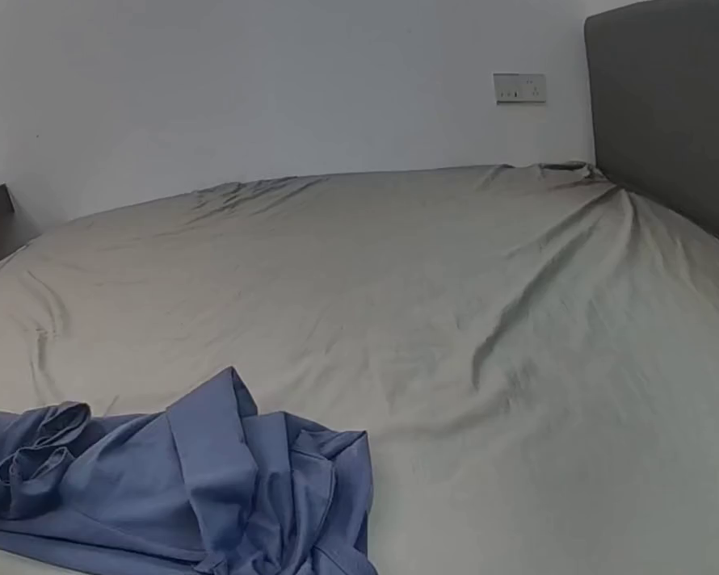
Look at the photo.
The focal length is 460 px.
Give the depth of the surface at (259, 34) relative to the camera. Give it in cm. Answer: 136.7 centimeters
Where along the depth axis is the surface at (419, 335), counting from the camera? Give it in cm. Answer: 51.6 centimeters
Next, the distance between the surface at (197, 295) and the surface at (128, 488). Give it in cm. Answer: 44.1 centimeters
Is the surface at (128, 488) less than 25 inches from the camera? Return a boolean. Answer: True
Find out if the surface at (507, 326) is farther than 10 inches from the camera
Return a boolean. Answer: True
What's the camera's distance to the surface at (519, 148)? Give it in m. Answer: 1.493 meters
